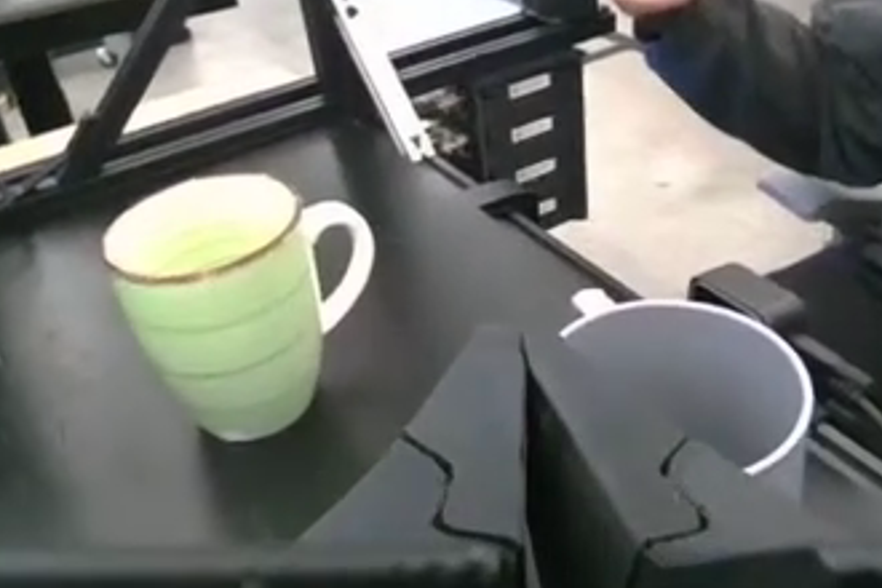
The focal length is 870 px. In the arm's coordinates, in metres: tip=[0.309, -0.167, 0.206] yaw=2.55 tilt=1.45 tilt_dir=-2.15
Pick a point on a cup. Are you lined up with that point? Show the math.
Cup: at (233, 319)
Where the gripper would land, going straight down: below the picture
Gap right in the picture ≈ -0.109 m
Gap up in the picture ≈ 0.209 m
Picture right, in the arm's axes = (cos(yaw), sin(yaw)) = (cos(2.55), sin(2.55)) = (-0.830, 0.558)
Picture up, in the arm's axes = (-sin(yaw), cos(yaw)) = (-0.558, -0.830)
Move = gap right · picture right + gap up · picture up = -0.109 · (-0.830, 0.558) + 0.209 · (-0.558, -0.830) = (-0.026, -0.234) m
Target = tip + move = (0.309, -0.167) + (-0.026, -0.234) = (0.283, -0.401) m
Length of the move = √((-0.026)² + (-0.234)²) = 0.235 m
Lined up (within 0.02 m)? 0.235 ≥ 0.02, so no
